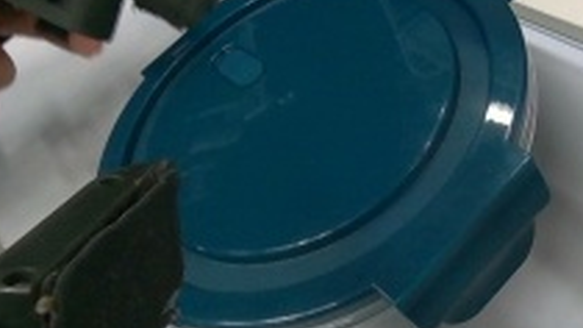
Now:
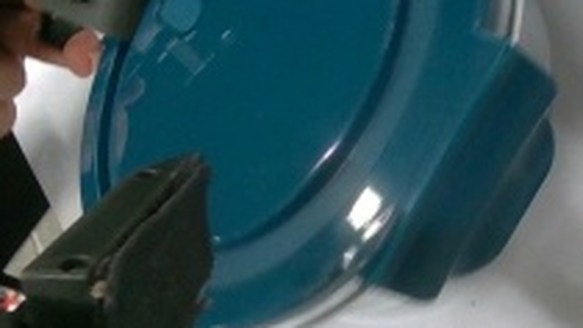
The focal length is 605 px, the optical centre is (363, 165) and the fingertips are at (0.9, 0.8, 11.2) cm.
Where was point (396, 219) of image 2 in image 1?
[416, 267]
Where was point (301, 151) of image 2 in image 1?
[339, 201]
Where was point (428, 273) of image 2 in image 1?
[433, 313]
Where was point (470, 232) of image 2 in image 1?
[464, 292]
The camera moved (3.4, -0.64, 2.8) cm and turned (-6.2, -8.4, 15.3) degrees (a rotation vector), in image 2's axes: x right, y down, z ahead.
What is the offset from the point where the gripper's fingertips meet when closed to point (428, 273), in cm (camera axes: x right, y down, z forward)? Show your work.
Match in image 1: (433, 313)
Lens distortion: small
With the camera's turn undone = (433, 313) rotated by (6.2, 8.4, -15.3) degrees = (551, 214)
Parallax in x = 551 - 428 = 123 px
Pixels from centre = 551 - 363 = 188 px
Depth = (focal length * move right - pixels from centre * move ahead) / parallax = (605 * 3.4 - 188 * 2.8) / 123 = (2057 - 526.4) / 123 = 1530.6 / 123 = 12.4 cm
Right of the camera = (x - centre x) * depth / focal length = (428 - 363) * 12.4 / 605 = 1.3 cm
Down from the camera = (y - centre y) * depth / focal length = (273 - 165) * 12.4 / 605 = 2.2 cm
Offset = (right, down, depth) - fingertips = (1.3, 2.2, 12.4) - (0.9, 0.8, 11.2) = (0.4, 1.4, 1.2) cm
Is that point where the fingertips would close? maybe
